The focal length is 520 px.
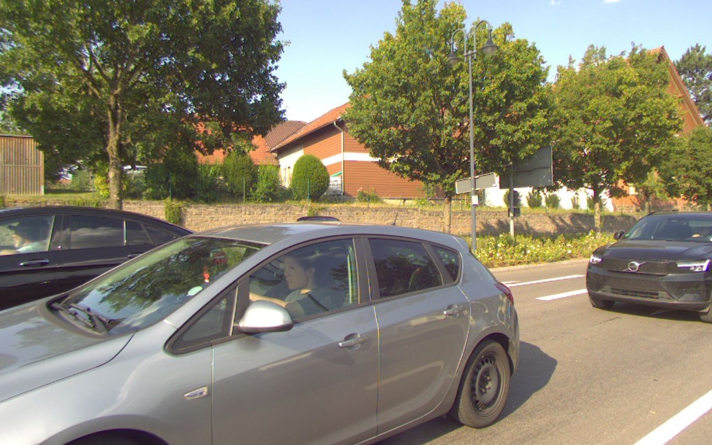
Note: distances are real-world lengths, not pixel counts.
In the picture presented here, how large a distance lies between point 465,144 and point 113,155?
461 inches

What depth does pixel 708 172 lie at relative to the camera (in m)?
30.8

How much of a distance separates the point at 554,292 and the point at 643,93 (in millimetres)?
14769

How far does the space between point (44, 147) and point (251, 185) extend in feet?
49.2

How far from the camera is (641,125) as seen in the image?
2222 centimetres

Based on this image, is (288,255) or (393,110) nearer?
(288,255)

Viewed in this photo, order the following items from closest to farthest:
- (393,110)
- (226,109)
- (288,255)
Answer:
(288,255)
(226,109)
(393,110)

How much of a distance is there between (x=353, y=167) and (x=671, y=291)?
24.0 m

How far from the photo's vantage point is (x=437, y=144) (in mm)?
17988

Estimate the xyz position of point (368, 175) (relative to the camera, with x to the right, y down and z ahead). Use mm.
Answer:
(741, -2688, 31017)

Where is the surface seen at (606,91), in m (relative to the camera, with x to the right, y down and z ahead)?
(10.28, -5.18, 21.40)

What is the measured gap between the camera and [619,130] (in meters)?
22.1

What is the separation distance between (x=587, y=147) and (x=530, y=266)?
12.1 metres

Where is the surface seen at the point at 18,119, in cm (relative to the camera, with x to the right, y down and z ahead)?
(-667, -197, 1003)

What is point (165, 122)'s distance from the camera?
31.4 feet

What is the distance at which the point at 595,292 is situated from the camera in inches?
339

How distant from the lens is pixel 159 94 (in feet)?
32.5

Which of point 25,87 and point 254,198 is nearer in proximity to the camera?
point 25,87

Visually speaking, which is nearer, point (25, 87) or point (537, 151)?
point (25, 87)

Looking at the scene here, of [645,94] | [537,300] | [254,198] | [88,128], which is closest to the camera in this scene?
[537,300]

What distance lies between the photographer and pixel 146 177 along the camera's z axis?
23861 millimetres

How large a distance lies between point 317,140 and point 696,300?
28.7 m

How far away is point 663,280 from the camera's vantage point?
7.45m
